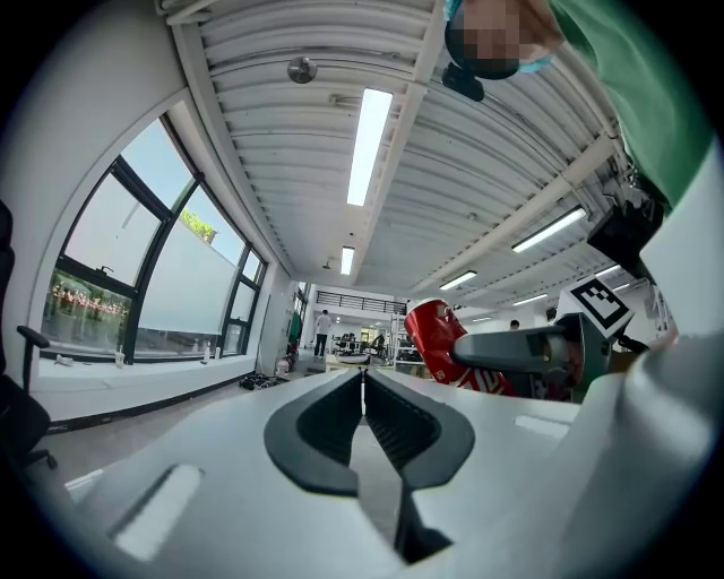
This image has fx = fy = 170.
1. Is the surface at (253, 274) at less than 8.1m from the camera?
(1) Yes
(2) No
1
2. Is the surface at (361, 340) at less than 9m from the camera?
(1) No
(2) Yes
2
3. Is the surface at (513, 231) at less than 0.95m from the camera?
(1) No
(2) Yes
1
4. Is the surface at (480, 201) at less than 0.8m from the camera?
(1) No
(2) Yes
1
5. Is the surface at (346, 210) at less than 1m from the camera?
(1) Yes
(2) No
2
6. Is the surface at (324, 158) at less than 3m from the camera?
(1) Yes
(2) No
1
